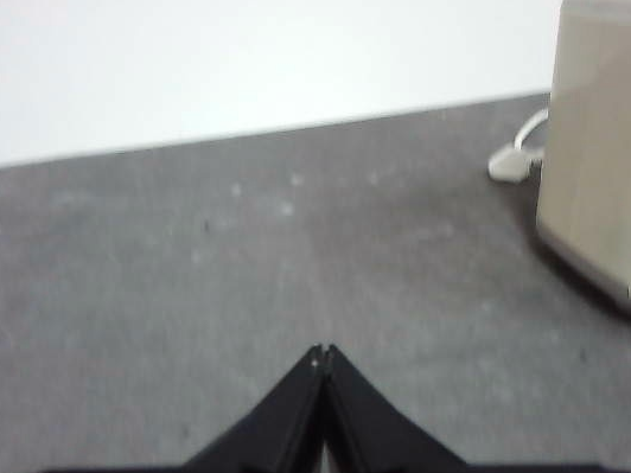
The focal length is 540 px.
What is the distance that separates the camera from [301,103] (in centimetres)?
72.7

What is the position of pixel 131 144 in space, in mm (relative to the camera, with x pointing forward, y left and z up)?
(711, 240, 120)

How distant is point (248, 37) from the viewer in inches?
26.70

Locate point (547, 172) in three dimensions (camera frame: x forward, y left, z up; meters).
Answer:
(0.370, -0.159, 0.044)

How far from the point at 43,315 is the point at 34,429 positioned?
0.12 m

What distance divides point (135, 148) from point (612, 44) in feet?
1.89

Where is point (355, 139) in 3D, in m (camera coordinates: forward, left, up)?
(0.663, -0.049, 0.119)

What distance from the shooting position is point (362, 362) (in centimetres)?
31.3

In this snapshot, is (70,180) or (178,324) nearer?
(178,324)

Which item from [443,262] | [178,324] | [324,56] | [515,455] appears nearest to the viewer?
[515,455]

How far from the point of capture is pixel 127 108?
690 millimetres

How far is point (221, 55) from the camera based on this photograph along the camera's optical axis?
681 millimetres

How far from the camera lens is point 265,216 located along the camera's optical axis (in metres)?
0.50

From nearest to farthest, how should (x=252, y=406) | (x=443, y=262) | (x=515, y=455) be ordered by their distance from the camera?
(x=515, y=455), (x=252, y=406), (x=443, y=262)

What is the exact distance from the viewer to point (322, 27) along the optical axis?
27.11 inches

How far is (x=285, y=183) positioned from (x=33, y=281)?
0.25m

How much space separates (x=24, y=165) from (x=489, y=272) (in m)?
0.59

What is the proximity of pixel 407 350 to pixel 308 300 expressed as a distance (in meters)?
0.08

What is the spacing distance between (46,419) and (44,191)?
372 millimetres

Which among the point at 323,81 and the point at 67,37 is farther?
the point at 323,81

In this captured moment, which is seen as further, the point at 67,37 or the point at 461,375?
the point at 67,37

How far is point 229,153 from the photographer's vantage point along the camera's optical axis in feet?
2.17

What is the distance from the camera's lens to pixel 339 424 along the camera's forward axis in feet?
0.31
